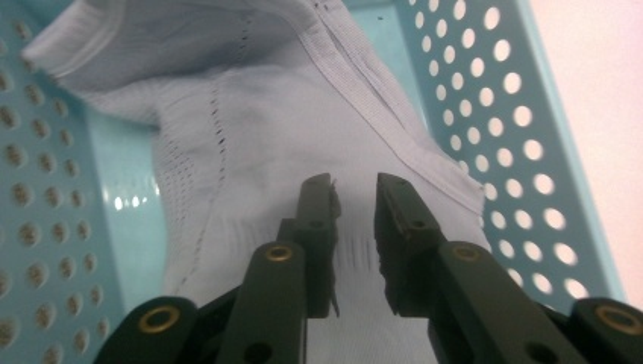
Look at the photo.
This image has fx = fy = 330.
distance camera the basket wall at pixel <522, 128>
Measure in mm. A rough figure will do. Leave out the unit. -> 139
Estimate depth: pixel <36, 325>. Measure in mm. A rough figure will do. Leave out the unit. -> 112
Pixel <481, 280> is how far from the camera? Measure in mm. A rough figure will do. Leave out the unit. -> 63
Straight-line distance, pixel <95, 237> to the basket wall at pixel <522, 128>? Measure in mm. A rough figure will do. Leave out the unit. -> 200
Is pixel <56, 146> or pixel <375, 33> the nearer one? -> pixel <56, 146>
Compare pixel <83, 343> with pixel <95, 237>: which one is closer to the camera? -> pixel <83, 343>
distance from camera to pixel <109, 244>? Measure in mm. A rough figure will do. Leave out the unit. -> 167
